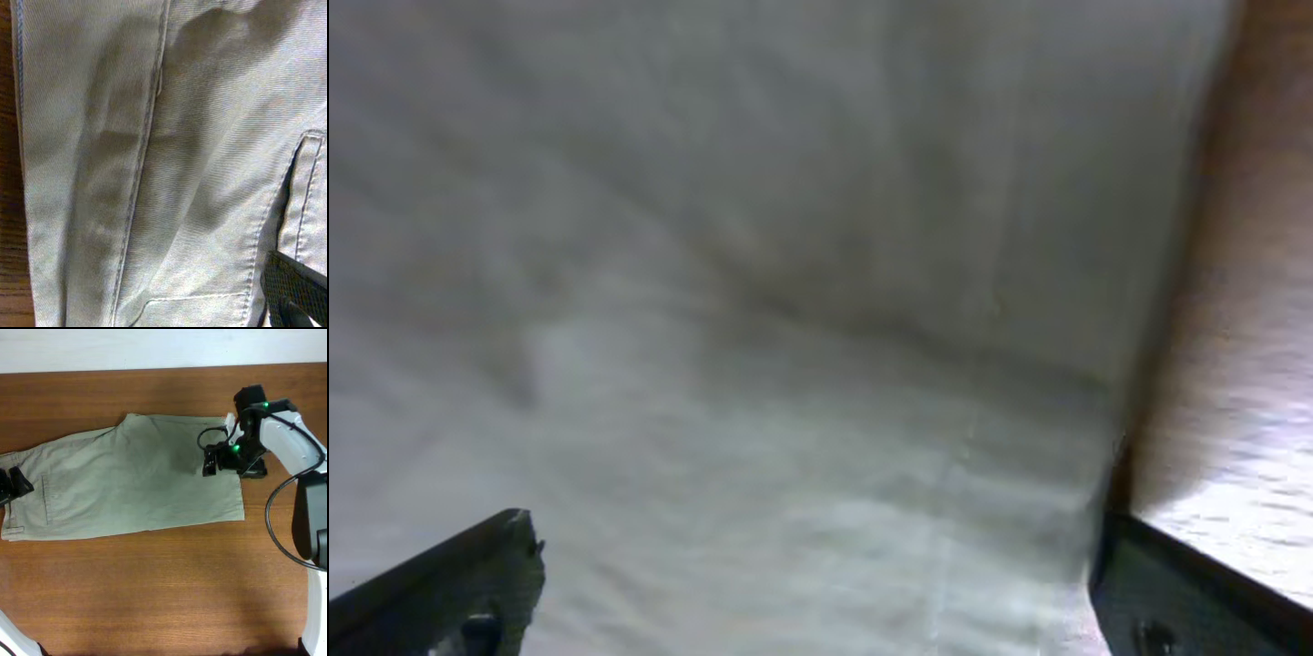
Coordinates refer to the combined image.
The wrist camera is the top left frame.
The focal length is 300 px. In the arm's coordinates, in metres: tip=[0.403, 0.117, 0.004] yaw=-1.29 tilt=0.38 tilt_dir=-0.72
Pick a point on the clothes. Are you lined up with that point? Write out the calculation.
Clothes: at (194, 155)
Spot straight below the gripper: (109, 250)
Offset right in the image ≈ 0.034 m
Offset up in the image ≈ 0.032 m
Image right, in the arm's axes = (cos(yaw), sin(yaw)) = (cos(-1.29), sin(-1.29)) = (0.277, -0.961)
Image up, in the arm's axes = (-sin(yaw), cos(yaw)) = (0.961, 0.277)
Move = offset right × image right + offset up × image up = 0.034 × (0.277, -0.961) + 0.032 × (0.961, 0.277) = (0.040, -0.024) m
Target = tip + move = (0.403, 0.117) + (0.040, -0.024) = (0.443, 0.093) m
Length of the move = √(0.040² + (-0.024)²) = 0.047 m
Lined up (within 0.02 m)? 0.047 ≥ 0.02, so no
